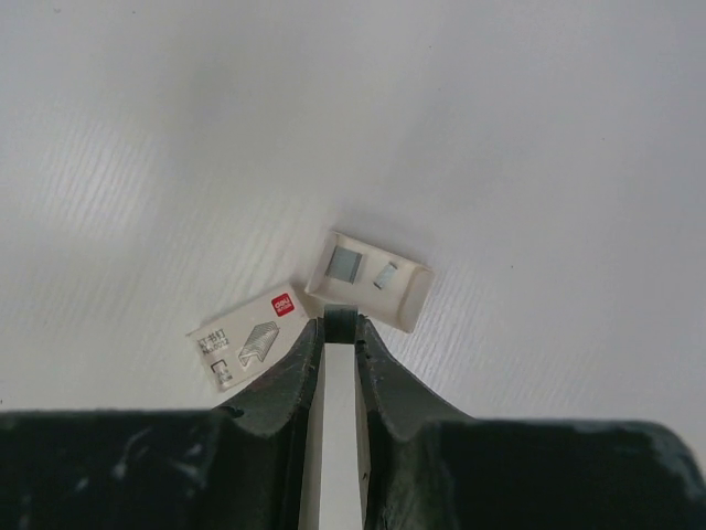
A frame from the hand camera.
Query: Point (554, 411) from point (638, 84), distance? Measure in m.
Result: 0.163 m
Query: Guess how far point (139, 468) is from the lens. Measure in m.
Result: 0.031 m
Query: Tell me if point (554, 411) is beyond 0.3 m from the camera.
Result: nope
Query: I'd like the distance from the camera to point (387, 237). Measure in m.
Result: 0.205 m
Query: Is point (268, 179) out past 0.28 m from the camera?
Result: nope
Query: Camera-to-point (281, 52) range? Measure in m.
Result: 0.195 m
